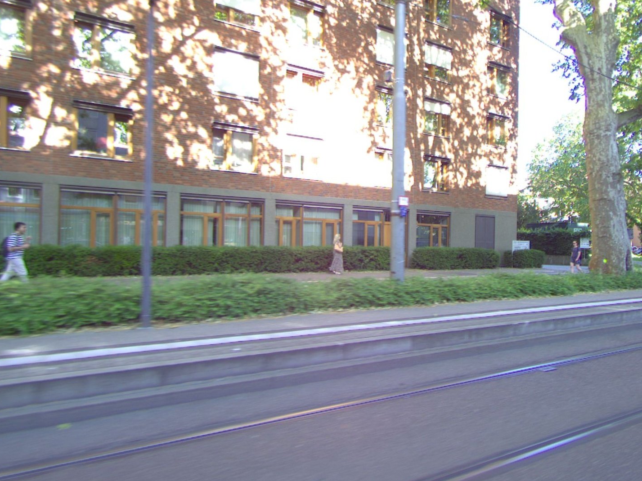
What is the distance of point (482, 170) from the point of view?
2656cm

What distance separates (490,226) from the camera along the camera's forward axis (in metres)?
26.8

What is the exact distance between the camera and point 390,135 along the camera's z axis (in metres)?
9.07

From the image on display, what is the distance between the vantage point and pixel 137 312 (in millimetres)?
6210

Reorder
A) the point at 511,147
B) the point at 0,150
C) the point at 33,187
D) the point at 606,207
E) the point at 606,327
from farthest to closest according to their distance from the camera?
the point at 511,147 > the point at 33,187 > the point at 0,150 > the point at 606,207 > the point at 606,327

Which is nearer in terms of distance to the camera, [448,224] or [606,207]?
[606,207]

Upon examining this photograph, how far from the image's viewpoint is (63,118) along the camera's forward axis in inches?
632

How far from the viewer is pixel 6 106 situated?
15.5 m

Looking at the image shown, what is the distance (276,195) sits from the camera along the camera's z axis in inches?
787

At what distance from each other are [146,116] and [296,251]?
12.4 metres

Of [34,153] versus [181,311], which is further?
[34,153]

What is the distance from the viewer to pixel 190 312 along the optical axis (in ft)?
22.4

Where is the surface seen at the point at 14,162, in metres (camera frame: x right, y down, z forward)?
(-10.37, -2.55, 15.37)

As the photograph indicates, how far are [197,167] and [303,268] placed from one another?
592 centimetres

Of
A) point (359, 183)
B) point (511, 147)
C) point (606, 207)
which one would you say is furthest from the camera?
point (511, 147)

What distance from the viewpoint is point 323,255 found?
19.1 meters

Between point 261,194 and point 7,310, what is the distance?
1423 cm

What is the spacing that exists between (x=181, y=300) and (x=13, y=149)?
12489 millimetres

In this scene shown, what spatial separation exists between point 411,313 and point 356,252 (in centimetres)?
1325

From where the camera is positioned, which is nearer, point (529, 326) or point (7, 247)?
point (529, 326)

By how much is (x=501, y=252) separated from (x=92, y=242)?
859 inches

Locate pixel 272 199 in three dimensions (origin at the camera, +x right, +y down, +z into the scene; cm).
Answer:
(-214, -177, 1992)

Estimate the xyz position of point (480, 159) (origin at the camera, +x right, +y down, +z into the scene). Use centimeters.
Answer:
(962, -468, 2636)
